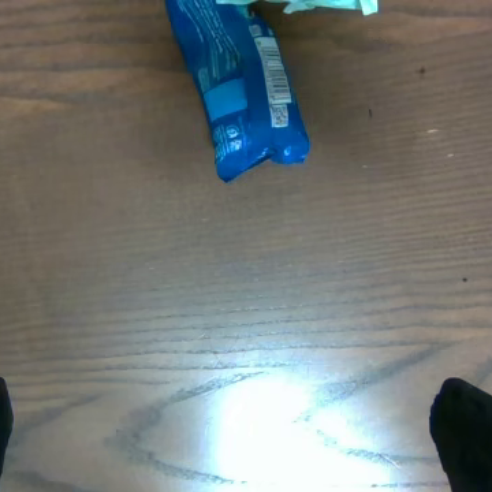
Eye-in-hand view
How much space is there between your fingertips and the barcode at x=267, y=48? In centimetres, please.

Around 19.6 cm, I'd say.

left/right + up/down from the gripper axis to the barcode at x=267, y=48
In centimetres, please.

To line the gripper up with the barcode at x=267, y=48 in its own frame, it should move 2.6 cm right and 6.3 cm up.

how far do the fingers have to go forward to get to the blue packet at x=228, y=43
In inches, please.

Around 7.3 in to go.

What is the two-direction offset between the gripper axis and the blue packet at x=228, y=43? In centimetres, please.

The gripper should go 0.6 cm right and 6.6 cm up.

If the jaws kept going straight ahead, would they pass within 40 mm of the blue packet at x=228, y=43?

No

